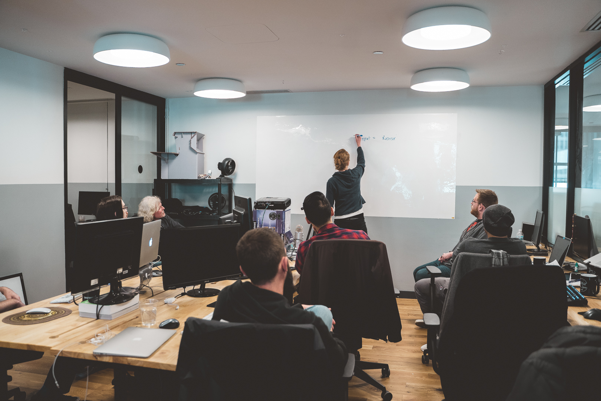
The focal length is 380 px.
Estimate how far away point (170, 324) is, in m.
1.770
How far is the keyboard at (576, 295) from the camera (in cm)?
227.0
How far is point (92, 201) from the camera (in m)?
4.441
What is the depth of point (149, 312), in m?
1.801
